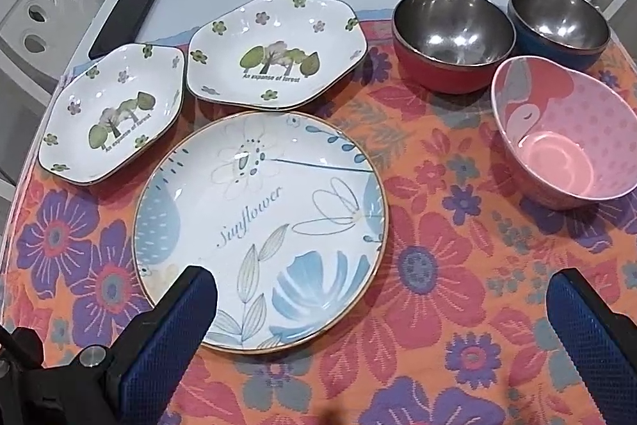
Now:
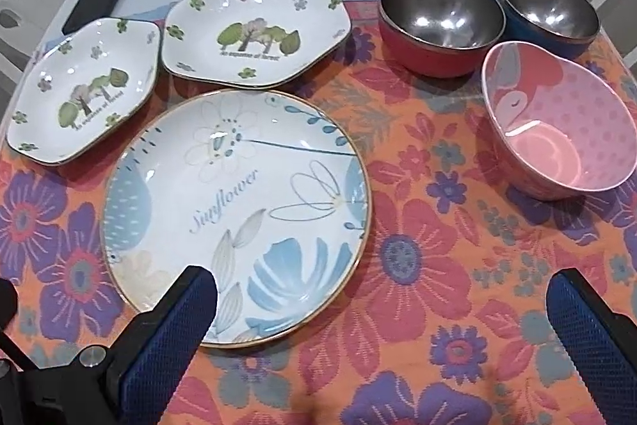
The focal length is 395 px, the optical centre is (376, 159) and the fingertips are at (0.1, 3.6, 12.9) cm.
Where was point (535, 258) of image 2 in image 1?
[548, 267]
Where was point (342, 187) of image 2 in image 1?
[361, 202]
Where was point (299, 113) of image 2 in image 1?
[319, 133]
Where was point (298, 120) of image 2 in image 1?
[318, 139]
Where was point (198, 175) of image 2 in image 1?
[224, 193]
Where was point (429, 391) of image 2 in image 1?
[444, 395]
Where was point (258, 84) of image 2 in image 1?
[280, 106]
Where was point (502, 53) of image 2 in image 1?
[511, 68]
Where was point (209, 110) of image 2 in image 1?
[233, 131]
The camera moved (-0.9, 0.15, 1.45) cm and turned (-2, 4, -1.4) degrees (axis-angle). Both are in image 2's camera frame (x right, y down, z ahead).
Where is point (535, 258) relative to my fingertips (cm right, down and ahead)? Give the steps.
Same point in image 1: (548, 267)
Lens distortion: too large to triangulate
Depth by eye ~ 28.1 cm
Right of the camera ~ 12.3 cm
Down from the camera ~ 7.6 cm
From the fingertips = (right, down, depth) - fingertips = (12.3, 7.6, 28.1) - (0.1, 3.6, 12.9) = (12.2, 4.0, 15.2) cm
If I closed now, would that point be between the fingertips? no
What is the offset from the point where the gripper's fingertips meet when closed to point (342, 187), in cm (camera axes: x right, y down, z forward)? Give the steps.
Same point in image 1: (361, 202)
Lens distortion: small
Corrected for the turn = (361, 202) rotated by (2, -4, 1.4) degrees = (332, 188)
Shift in x = 332 - 342 = -10 px
Pixels from centre = 332 - 376 = -44 px
Depth = (focal length * move right - pixels from centre * move ahead) / shift = (395 * (-0.9) - (-44) * 1.45) / (-10) = (-355.5 - (-63.8)) / (-10) = -291.7 / (-10) = 29.2 cm
Right of the camera = (x - centre x) * depth / focal length = (342 - 376) * 29.2 / 395 = -2.5 cm
Down from the camera = (y - centre y) * depth / focal length = (187 - 159) * 29.2 / 395 = 2.1 cm
From the fingertips = (right, down, depth) - fingertips = (-2.5, 2.1, 29.2) - (0.1, 3.6, 12.9) = (-2.6, -1.5, 16.3) cm
If I closed now, would that point be between the fingertips? no
